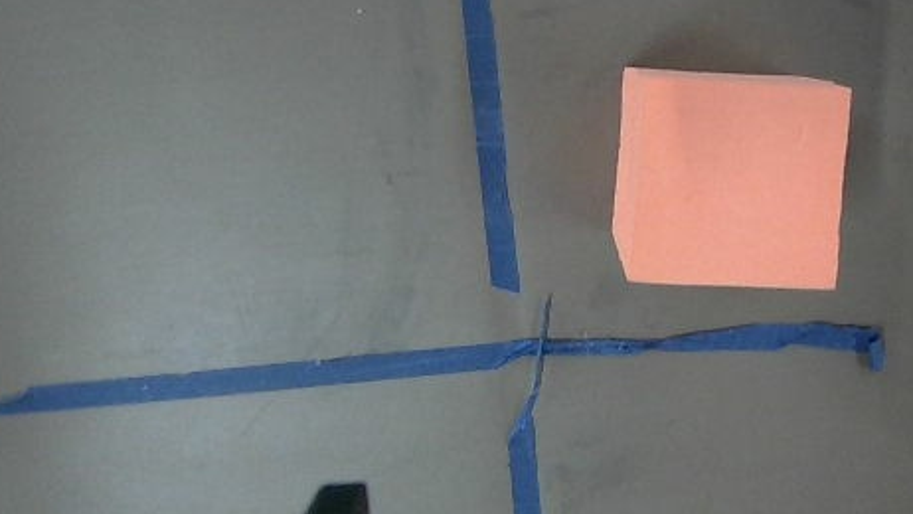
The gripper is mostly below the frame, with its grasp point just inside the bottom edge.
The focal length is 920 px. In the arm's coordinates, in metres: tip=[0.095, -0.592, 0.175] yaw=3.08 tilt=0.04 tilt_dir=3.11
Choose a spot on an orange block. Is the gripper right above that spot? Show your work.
Orange block: at (732, 157)
Spot straight below the gripper: (594, 283)
Gap right in the image ≈ 0.037 m
Gap up in the image ≈ 0.049 m
Image right, in the arm's axes = (cos(yaw), sin(yaw)) = (cos(3.08), sin(3.08)) = (-0.998, 0.062)
Image up, in the arm's axes = (-sin(yaw), cos(yaw)) = (-0.062, -0.998)
Move = gap right × image right + gap up × image up = 0.037 × (-0.998, 0.062) + 0.049 × (-0.062, -0.998) = (-0.040, -0.047) m
Goal = tip + move = (0.095, -0.592) + (-0.040, -0.047) = (0.055, -0.639) m
Length of the move = √((-0.040)² + (-0.047)²) = 0.062 m
Lined up (within 0.02 m)? 0.062 ≥ 0.02, so no
